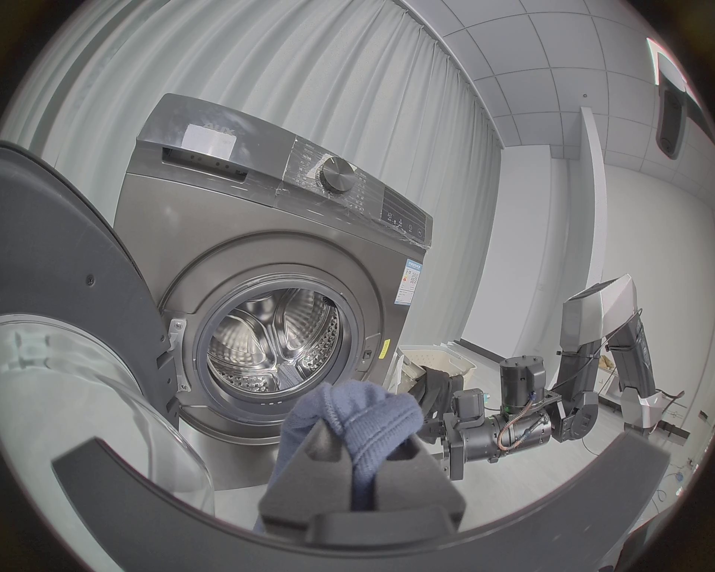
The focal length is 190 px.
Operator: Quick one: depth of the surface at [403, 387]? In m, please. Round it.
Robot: 0.76 meters.
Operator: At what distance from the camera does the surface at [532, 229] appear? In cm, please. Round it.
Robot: 174 centimeters.
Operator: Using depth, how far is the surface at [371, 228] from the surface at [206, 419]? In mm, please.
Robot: 491 millimeters.
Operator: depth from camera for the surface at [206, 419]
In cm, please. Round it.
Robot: 26 centimeters.
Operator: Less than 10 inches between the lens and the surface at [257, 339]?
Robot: No.
